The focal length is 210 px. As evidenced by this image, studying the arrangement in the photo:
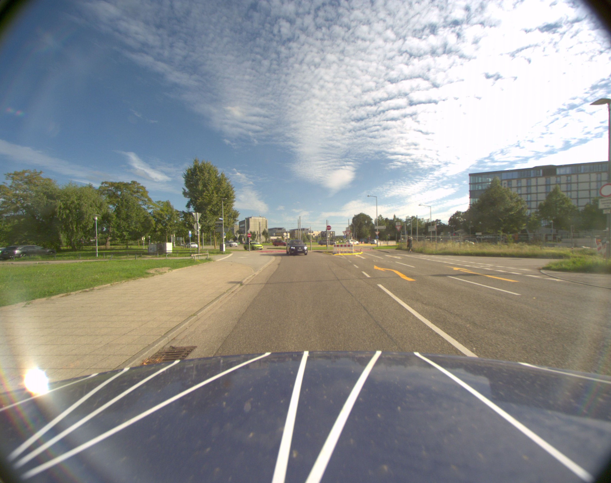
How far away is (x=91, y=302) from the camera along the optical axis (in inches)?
225

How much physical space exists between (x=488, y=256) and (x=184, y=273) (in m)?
24.2

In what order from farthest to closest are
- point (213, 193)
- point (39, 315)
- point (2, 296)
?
point (213, 193) → point (2, 296) → point (39, 315)

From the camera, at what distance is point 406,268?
11.9 metres

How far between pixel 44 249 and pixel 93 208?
27.6ft

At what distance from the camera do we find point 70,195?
30.7m

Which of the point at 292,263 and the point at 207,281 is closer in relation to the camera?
the point at 207,281

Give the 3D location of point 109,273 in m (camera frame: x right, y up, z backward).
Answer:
(-8.70, -1.29, -9.46)

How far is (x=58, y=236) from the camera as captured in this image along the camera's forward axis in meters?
32.7

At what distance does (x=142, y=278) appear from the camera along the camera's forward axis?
28.6ft

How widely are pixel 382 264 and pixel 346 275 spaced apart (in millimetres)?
4678

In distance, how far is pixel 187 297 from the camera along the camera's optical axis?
640 centimetres

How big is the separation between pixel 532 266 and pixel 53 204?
5321 cm

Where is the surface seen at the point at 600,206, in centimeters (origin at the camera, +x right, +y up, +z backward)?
(1263, 160, -922)

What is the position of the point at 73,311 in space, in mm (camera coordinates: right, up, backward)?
(-5446, -1578, -5020)

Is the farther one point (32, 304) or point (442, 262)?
point (442, 262)

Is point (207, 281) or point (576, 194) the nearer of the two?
point (207, 281)

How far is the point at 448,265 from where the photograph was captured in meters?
13.5

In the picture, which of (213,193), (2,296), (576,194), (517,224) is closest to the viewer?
(2,296)

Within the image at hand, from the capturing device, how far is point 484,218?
156 ft

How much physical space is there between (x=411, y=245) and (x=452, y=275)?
15576mm

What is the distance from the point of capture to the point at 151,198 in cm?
4579

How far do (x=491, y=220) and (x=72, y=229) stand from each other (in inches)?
2925
